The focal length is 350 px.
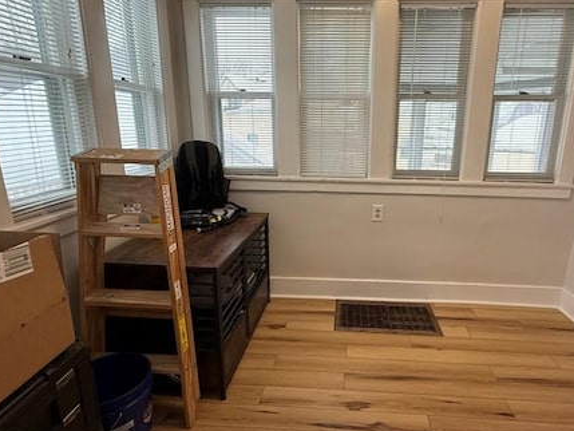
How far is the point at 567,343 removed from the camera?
6.63 ft

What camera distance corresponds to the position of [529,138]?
2.27 meters

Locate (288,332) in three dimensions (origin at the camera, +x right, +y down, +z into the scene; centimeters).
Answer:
(3, 76, 230)

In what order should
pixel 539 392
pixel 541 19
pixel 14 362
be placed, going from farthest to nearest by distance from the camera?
pixel 541 19
pixel 539 392
pixel 14 362

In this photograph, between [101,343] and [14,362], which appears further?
[101,343]

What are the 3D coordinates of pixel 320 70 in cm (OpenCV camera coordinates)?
(24, -98, 237)

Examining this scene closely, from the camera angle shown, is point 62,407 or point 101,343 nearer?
point 62,407

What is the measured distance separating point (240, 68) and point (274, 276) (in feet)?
5.04

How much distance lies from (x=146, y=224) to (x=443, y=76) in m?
2.03

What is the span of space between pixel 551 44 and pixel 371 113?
1.24 metres

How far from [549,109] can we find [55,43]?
9.21ft

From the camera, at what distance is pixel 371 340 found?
2165mm

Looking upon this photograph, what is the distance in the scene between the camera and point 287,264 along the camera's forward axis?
2758 mm

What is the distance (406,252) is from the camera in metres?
2.56

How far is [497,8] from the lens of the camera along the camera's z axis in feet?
6.70

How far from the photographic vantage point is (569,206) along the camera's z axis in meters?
2.26

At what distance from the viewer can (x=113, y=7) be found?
1.92 meters

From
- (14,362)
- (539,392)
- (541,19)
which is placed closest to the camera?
(14,362)

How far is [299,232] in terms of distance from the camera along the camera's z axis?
2670mm

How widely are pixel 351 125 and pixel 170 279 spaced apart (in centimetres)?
161

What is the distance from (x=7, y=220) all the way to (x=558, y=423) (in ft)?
7.94

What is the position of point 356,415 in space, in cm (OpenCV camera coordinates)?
(33, 93, 162)

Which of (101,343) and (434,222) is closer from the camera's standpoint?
(101,343)
